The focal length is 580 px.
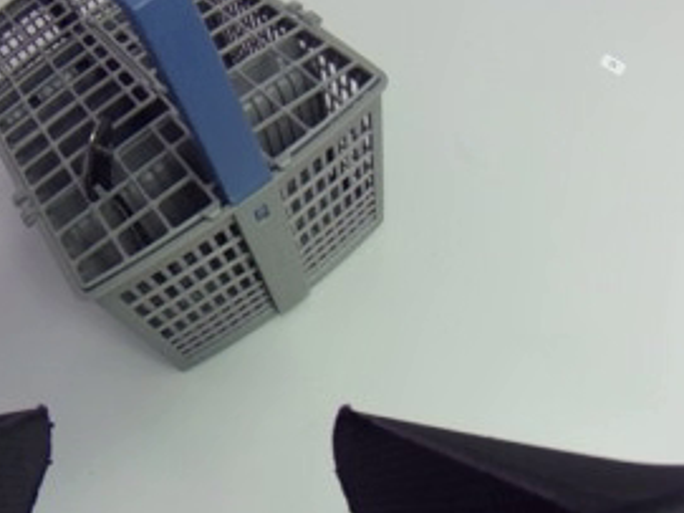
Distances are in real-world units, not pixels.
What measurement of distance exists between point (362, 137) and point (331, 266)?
3.52 inches

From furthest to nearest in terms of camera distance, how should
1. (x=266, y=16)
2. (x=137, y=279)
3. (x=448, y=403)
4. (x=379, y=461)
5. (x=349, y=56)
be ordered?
1. (x=448, y=403)
2. (x=266, y=16)
3. (x=349, y=56)
4. (x=137, y=279)
5. (x=379, y=461)

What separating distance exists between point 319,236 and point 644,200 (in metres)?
0.211

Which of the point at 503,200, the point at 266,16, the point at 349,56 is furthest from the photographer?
the point at 503,200

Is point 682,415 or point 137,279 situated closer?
point 137,279

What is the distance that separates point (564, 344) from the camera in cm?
29.2

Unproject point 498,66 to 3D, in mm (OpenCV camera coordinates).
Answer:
(114, -130, 378)

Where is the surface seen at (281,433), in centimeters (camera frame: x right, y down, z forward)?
(-2.9, 9.0, 28.2)

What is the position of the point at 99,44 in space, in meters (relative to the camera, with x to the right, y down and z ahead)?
(-0.114, -0.106, 0.250)

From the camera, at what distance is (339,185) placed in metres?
0.261

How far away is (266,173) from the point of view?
8.02 inches

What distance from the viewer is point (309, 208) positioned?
9.86 inches

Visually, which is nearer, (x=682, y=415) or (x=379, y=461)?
(x=379, y=461)

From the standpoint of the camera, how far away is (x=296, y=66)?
0.231 metres

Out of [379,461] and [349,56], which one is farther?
[349,56]

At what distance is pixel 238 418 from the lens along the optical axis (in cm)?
28.7

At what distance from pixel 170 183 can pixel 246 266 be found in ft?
0.171

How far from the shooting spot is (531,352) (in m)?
0.292

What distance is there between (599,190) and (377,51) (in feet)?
0.589

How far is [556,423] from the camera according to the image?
274 mm

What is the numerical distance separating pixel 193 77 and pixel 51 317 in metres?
0.233

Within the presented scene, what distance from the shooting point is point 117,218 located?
0.215 metres

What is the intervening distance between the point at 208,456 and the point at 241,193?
0.151m
